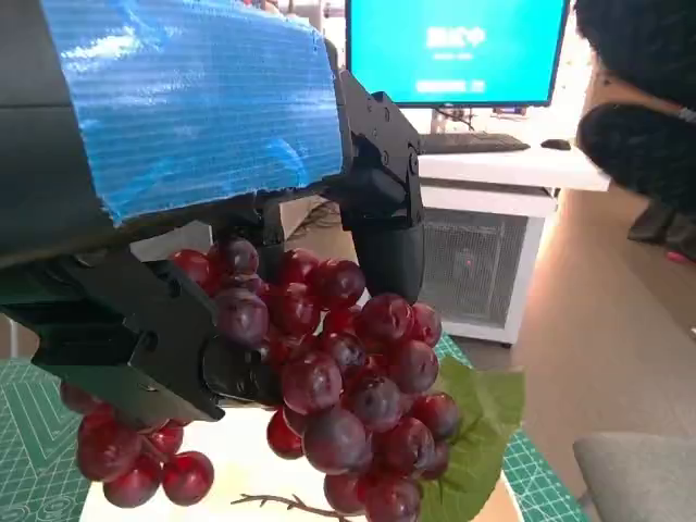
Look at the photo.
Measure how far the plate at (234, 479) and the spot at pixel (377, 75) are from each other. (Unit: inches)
46.3 inches

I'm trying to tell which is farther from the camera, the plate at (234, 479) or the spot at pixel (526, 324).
the spot at pixel (526, 324)

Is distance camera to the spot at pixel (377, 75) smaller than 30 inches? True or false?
false

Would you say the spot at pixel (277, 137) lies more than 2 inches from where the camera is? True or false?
true

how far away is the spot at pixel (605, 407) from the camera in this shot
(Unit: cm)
147.0 centimetres

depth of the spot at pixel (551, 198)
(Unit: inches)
45.5 inches

